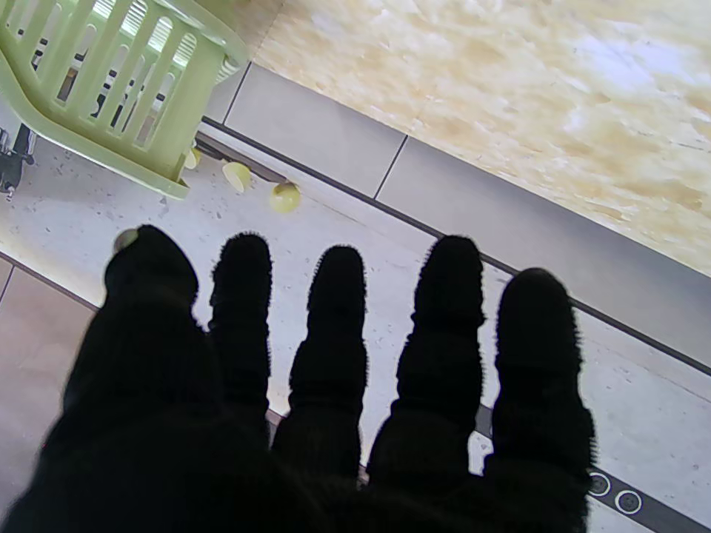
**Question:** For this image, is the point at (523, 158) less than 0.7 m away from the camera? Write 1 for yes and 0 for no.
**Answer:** 1

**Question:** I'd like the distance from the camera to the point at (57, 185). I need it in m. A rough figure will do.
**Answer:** around 0.57 m

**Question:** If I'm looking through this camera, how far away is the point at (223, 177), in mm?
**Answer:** around 555 mm

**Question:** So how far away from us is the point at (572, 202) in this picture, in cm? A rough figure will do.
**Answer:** around 46 cm

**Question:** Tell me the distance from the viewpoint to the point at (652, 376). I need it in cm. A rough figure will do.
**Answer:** around 52 cm

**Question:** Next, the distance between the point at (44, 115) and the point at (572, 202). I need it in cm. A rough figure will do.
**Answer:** around 49 cm

